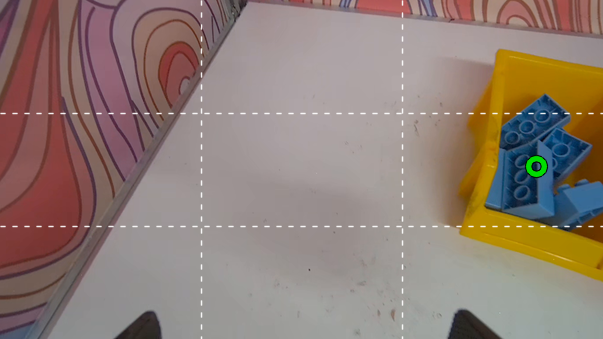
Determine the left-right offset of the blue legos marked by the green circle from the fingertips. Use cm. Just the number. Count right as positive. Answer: 21.2
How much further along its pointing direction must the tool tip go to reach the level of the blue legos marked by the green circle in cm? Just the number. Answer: 17.6
